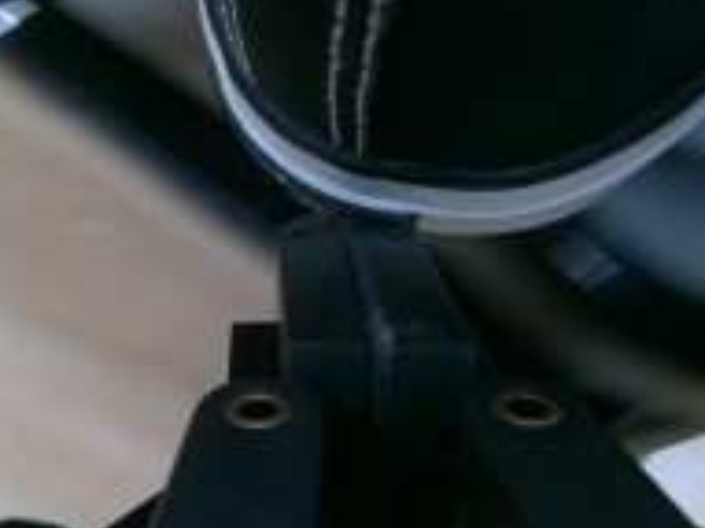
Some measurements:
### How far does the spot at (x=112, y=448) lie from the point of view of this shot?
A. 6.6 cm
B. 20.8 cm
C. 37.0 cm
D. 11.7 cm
B

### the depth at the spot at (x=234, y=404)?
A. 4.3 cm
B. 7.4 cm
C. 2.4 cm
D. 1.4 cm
B

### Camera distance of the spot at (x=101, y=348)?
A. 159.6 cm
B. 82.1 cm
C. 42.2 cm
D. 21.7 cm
D

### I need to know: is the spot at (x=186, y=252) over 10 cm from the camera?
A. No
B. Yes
B

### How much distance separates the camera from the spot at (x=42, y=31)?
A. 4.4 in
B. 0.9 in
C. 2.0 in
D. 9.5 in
D

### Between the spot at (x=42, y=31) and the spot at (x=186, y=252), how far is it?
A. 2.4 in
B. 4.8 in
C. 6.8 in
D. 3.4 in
D

